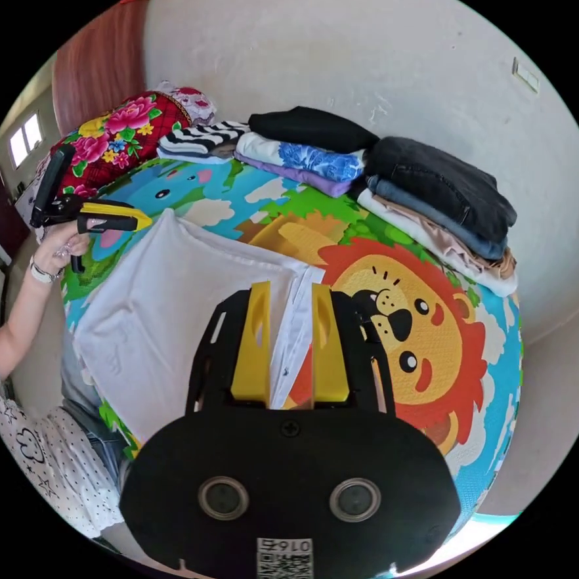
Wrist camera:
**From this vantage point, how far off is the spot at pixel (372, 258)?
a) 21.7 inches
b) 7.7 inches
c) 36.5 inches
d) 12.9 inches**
d)

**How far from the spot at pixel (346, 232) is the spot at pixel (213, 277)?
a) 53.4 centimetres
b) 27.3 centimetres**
b)

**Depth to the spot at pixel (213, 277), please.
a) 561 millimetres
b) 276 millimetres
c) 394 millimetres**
b)

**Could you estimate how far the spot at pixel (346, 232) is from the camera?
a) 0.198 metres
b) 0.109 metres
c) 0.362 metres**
c)

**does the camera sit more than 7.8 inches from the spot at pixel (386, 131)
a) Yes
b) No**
a)

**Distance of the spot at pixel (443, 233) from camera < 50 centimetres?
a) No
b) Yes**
b)

